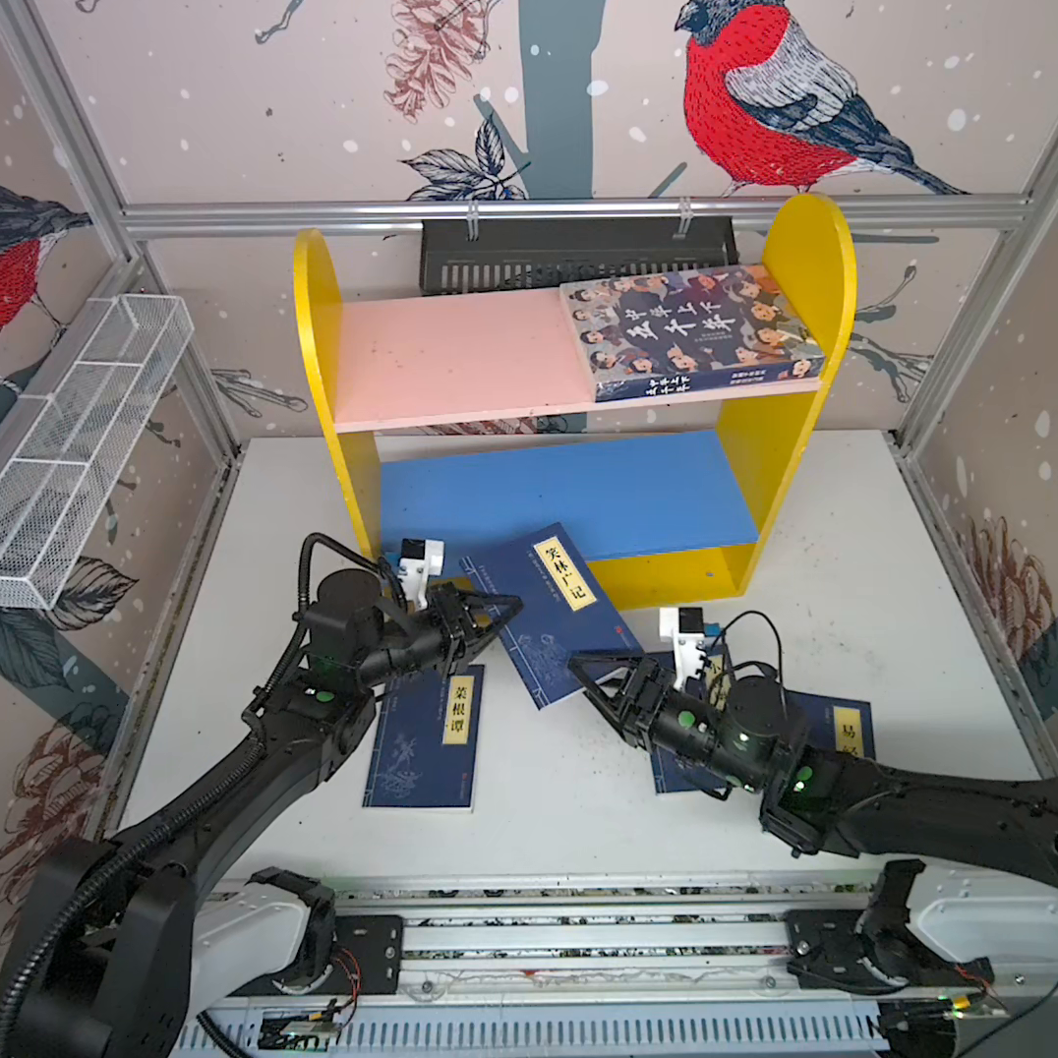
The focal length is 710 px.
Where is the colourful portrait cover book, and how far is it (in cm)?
(705, 329), 73.4 cm
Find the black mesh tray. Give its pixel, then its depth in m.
(503, 256), 0.962 m
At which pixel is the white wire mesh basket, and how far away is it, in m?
(25, 537), 0.715 m
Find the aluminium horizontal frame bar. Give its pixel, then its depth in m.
(146, 217), 0.919 m
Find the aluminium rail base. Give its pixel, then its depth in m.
(567, 966), 0.747 m
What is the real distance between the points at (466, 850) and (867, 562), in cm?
70.7
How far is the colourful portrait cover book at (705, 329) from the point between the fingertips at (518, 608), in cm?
35.2
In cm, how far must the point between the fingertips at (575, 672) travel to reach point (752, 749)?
20.3
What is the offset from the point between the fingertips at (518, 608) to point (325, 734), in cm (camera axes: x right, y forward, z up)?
-15.7, -17.9, -7.9
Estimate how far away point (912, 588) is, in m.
1.046
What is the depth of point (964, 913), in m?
0.582
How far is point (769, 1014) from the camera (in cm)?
71.4
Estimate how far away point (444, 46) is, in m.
0.824
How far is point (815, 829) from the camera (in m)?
0.608
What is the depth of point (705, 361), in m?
0.702
